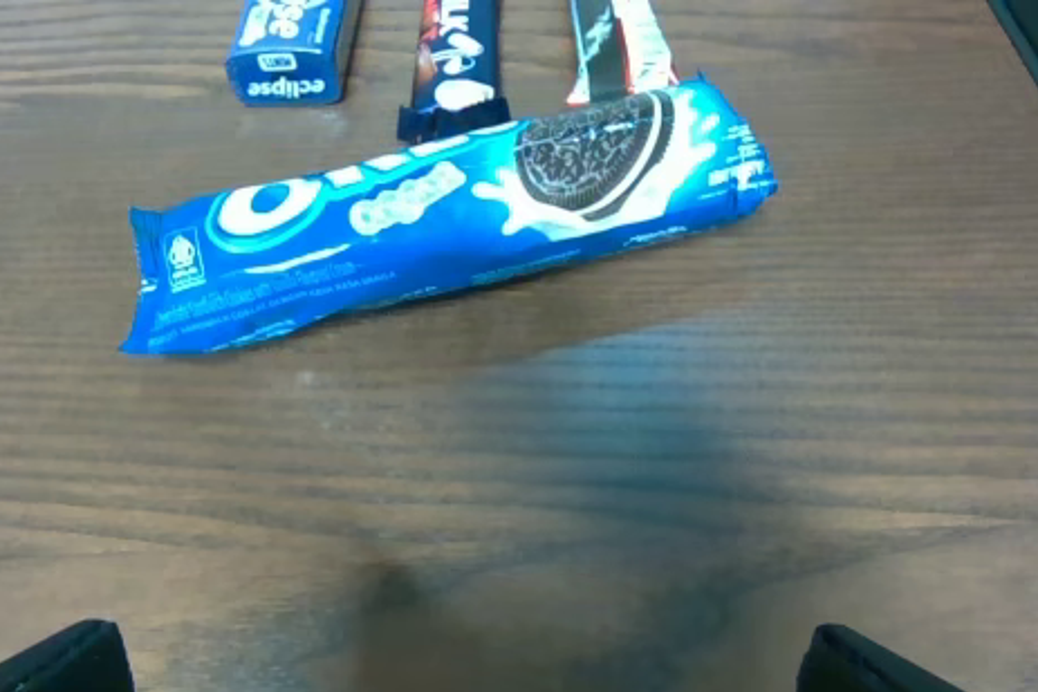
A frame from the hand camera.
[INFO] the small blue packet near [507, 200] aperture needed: 4.0 centimeters
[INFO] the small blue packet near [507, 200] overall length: 17.0 centimeters
